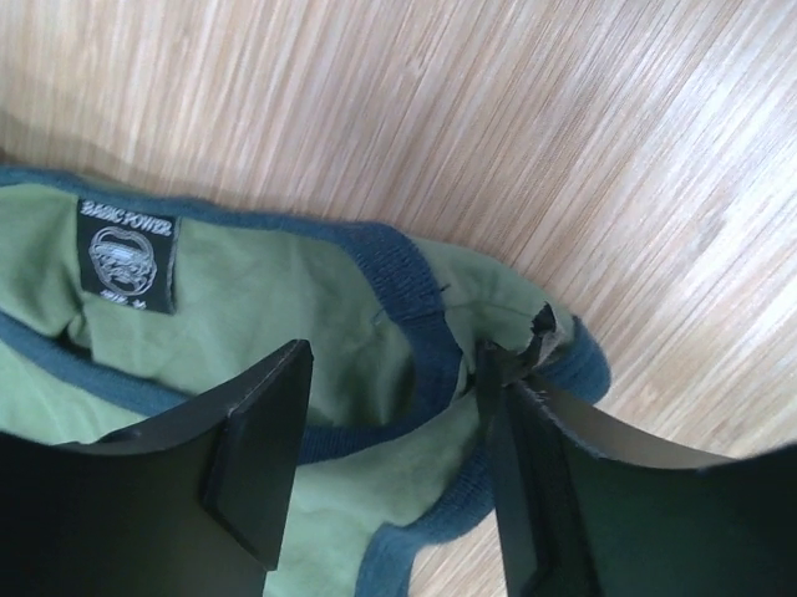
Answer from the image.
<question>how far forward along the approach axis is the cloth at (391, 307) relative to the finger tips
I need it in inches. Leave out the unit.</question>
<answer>0.4</answer>
